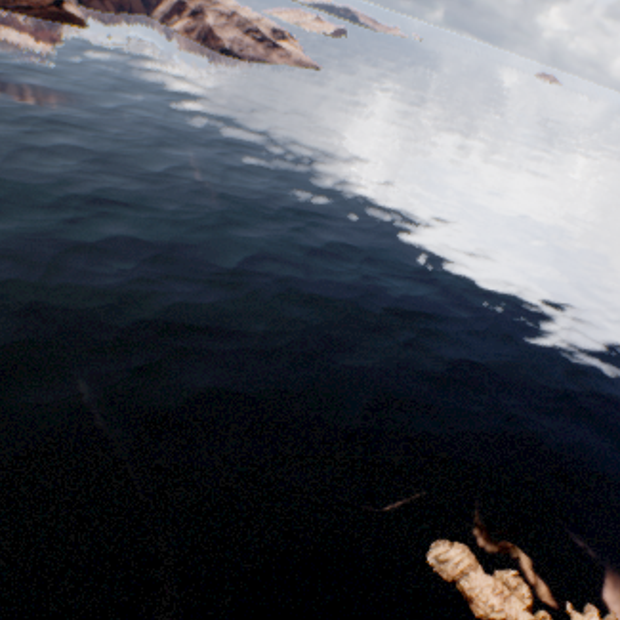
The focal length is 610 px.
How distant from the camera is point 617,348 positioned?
5561 cm

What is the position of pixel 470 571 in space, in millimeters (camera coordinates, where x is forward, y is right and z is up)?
(27773, 7785, -12684)

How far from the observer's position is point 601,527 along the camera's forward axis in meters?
33.2

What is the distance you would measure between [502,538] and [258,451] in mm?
14027

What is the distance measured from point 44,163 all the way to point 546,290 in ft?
166

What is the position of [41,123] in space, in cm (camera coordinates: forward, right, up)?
(6943, -2742, 1894)

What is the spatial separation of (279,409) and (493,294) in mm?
31374

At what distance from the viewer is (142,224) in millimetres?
54157

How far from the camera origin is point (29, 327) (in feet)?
125

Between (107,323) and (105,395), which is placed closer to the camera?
(105,395)

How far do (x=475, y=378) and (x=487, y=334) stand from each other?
801 centimetres

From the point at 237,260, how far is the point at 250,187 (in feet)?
60.0

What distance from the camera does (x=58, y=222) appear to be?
50.8 meters

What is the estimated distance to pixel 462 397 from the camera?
42.1m

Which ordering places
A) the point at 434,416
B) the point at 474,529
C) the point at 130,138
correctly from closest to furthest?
the point at 474,529 < the point at 434,416 < the point at 130,138

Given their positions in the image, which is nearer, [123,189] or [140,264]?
[140,264]

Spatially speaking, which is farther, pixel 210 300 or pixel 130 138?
pixel 130 138

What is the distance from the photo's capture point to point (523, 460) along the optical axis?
37181mm

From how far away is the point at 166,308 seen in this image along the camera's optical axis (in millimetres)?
43424

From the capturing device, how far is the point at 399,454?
115 feet

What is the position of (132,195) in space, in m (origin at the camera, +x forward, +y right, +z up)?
(58.87, -15.69, 10.03)

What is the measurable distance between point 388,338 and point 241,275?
12.9 meters

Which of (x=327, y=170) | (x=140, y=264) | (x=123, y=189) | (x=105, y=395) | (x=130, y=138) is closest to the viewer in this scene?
(x=105, y=395)
